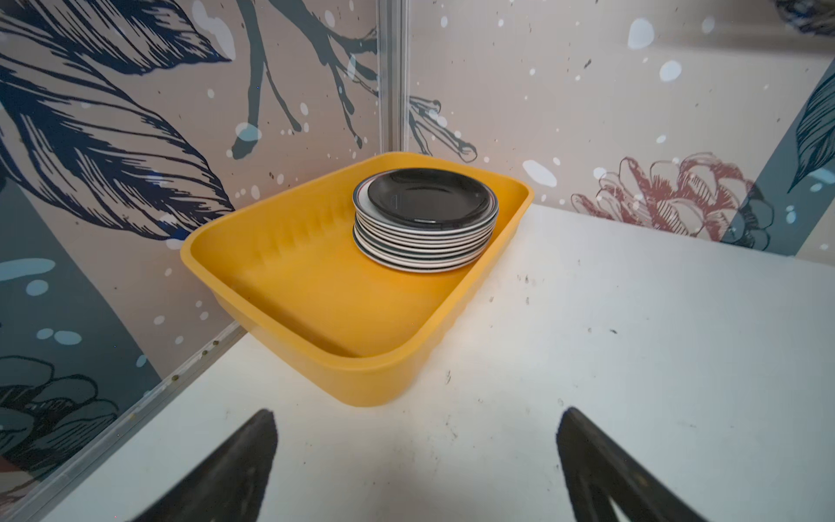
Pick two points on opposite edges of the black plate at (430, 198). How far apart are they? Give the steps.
Physical size ≈ 14.3 cm
Edge pixels: (368, 194), (489, 202)
Size in the image = √((489 − 368)² + (202 − 194)²) = 121 px
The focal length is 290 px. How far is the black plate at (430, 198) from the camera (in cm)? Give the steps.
Depth = focal length × physical size ÷ size in the image = 290 × 14.3 ÷ 121 = 34.3 cm
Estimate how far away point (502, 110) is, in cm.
49.0
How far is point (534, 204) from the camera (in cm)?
52.2
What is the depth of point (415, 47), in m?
0.494
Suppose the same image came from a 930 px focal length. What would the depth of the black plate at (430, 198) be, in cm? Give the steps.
Depth = focal length × physical size ÷ size in the image = 930 × 14.3 ÷ 121 = 109.9 cm
